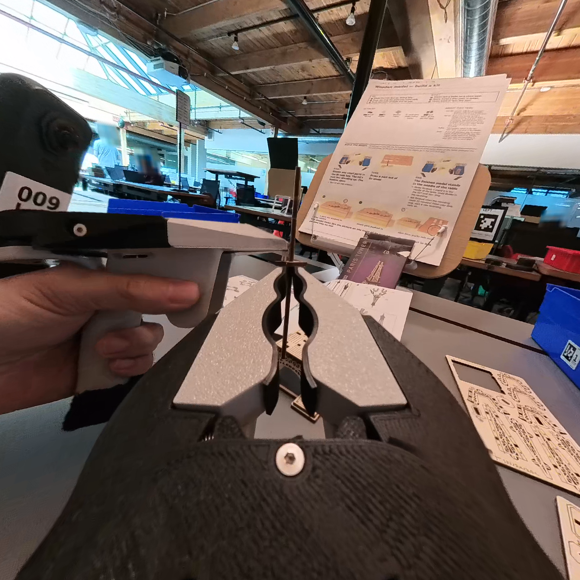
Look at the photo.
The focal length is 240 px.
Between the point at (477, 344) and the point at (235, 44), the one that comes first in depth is the point at (477, 344).
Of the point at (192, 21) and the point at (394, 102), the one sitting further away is the point at (192, 21).
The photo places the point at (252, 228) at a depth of 0.143 m.
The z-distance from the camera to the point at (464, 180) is 0.443 m.
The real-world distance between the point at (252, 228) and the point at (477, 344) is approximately 0.434 m.
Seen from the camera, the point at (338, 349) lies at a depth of 0.079 m.
